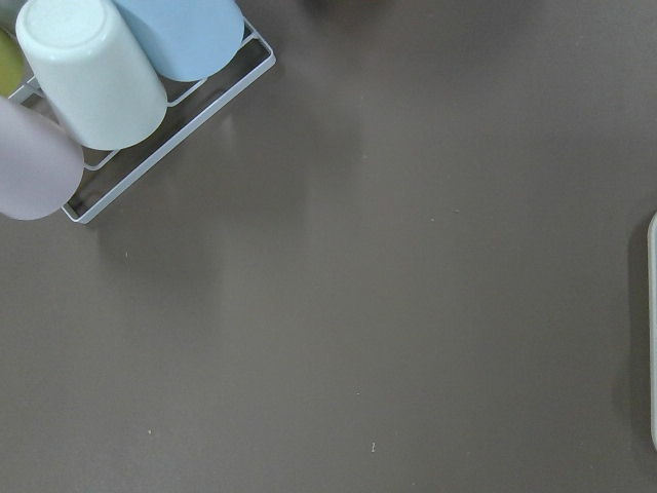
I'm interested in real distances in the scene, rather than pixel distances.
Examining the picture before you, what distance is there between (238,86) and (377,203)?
158 millimetres

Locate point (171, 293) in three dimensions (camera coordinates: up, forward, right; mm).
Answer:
(-38, 412, -135)

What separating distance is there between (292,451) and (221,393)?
7.6 centimetres

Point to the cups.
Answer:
(92, 73)

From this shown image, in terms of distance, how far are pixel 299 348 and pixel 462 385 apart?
137mm

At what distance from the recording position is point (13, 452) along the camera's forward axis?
0.410 metres

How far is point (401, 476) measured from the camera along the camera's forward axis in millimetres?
388

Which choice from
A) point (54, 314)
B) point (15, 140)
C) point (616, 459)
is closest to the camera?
point (15, 140)

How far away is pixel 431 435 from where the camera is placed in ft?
1.275

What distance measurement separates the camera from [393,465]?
389 millimetres

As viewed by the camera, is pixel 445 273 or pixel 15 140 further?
pixel 445 273

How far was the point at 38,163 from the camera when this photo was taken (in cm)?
30.9

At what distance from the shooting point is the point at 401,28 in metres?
0.416

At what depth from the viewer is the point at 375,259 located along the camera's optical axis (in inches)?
15.84

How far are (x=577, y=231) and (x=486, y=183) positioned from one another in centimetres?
8.4

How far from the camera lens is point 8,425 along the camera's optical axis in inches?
16.22

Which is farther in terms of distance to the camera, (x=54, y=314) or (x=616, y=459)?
(x=54, y=314)

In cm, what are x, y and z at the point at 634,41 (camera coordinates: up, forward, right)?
(17.6, 40.2, 25.9)
